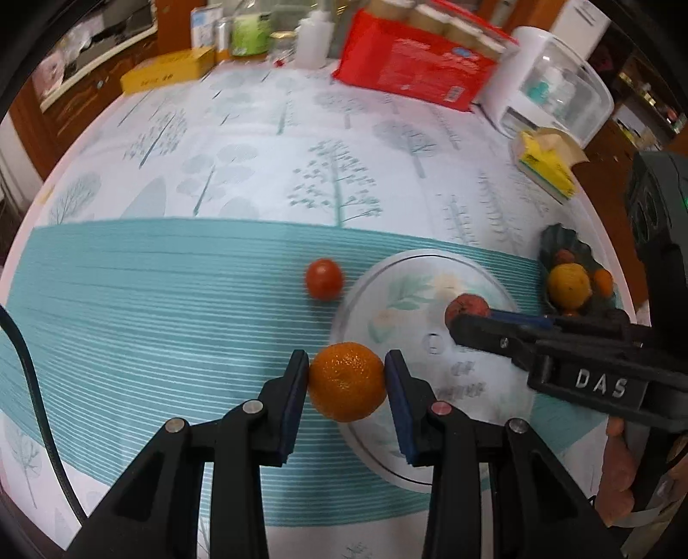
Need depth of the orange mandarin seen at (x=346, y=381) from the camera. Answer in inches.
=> 4.3 in.
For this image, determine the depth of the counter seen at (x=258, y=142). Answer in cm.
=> 24.3 cm.
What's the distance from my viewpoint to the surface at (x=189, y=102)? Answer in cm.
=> 26.5 cm.
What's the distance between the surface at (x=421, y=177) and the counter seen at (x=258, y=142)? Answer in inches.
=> 7.2 in.
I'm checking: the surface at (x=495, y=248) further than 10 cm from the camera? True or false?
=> True.
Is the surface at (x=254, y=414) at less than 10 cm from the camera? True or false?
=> True.
